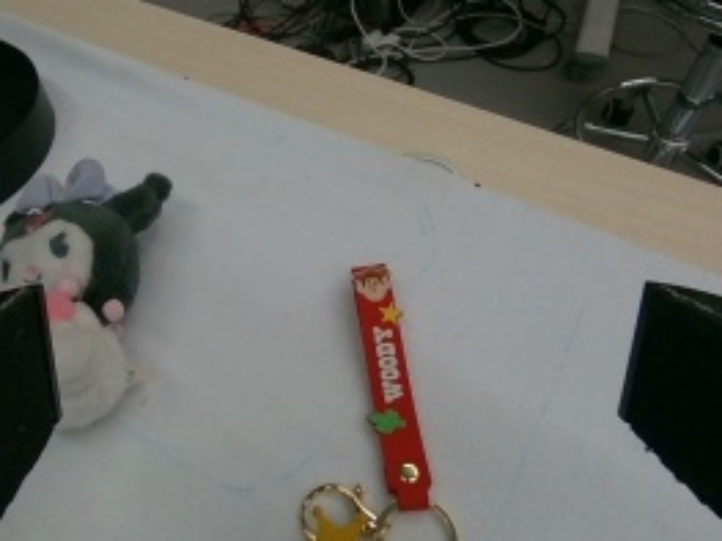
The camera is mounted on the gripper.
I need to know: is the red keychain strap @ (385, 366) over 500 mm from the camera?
Nope.
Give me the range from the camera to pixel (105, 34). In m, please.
0.447
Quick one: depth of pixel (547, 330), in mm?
279
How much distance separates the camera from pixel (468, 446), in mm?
244
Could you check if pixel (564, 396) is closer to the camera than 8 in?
Nope.
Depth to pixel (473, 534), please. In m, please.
0.223
